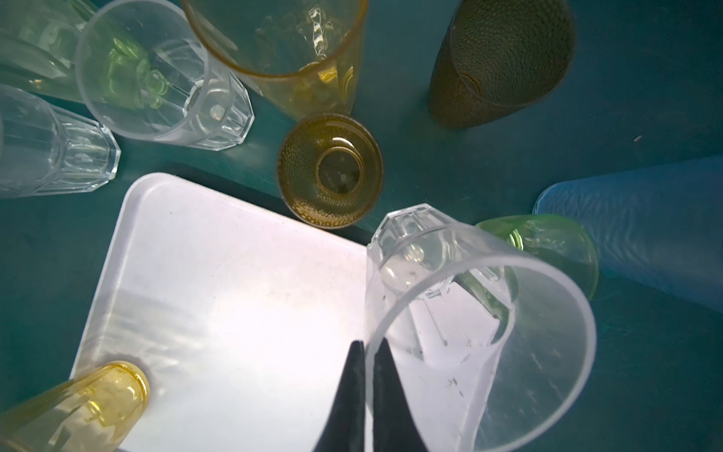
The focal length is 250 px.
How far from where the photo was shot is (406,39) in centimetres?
24.5

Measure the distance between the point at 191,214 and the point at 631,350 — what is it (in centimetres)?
46.1

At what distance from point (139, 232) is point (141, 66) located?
14.5 centimetres

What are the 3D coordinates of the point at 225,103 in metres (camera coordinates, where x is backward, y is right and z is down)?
(-0.188, -0.101, -0.077)

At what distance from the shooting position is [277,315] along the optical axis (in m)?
0.251

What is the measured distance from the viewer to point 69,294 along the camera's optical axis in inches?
9.78

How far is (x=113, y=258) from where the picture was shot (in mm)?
241

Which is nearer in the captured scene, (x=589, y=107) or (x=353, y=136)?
(x=353, y=136)

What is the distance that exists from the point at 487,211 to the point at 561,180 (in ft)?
0.260

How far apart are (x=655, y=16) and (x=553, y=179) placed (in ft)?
0.591

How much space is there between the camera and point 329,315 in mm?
252

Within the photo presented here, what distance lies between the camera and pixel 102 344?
249mm

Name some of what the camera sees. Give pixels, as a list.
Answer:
- dark dimpled glass (505, 58)
- pale blue glass (633, 231)
- clear faceted glass (450, 293)

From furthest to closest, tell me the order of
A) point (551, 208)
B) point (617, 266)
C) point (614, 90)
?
point (614, 90)
point (551, 208)
point (617, 266)

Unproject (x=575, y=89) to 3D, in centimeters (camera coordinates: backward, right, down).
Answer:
(-25.0, 21.2, -11.5)

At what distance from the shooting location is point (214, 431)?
0.254m

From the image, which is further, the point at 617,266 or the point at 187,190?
the point at 187,190

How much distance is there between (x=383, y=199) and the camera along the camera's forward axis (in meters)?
0.250
